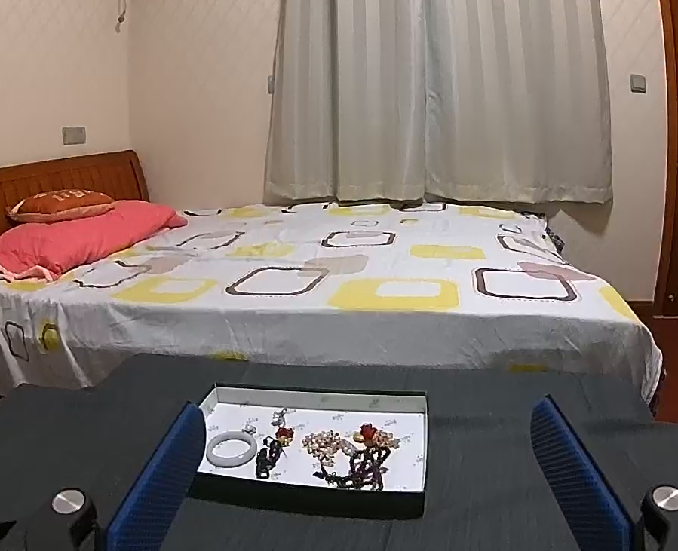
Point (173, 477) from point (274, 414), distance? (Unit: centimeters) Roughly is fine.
57

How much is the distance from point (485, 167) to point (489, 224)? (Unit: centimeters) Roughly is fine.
42

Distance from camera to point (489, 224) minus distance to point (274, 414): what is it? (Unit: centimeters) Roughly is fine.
108

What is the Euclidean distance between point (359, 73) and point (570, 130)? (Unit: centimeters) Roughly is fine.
102

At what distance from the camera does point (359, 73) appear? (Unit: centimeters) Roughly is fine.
201

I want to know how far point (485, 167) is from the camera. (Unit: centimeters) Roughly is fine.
200

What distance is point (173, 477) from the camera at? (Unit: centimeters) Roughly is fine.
9

